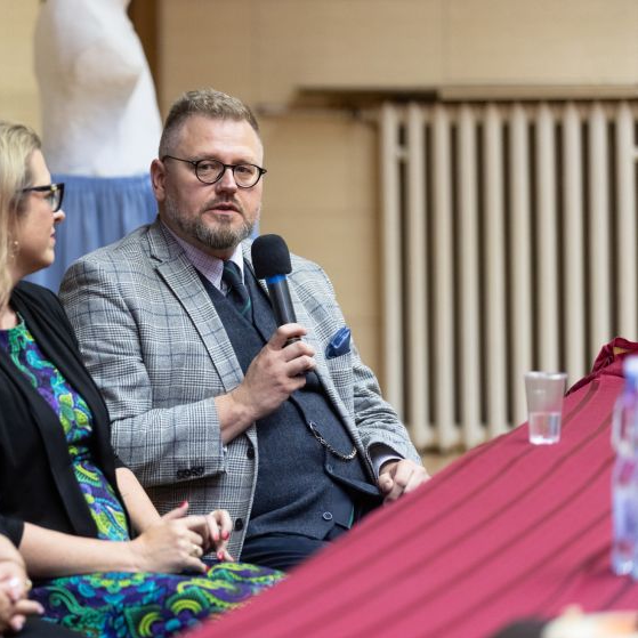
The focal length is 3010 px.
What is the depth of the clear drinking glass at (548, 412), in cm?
448.1
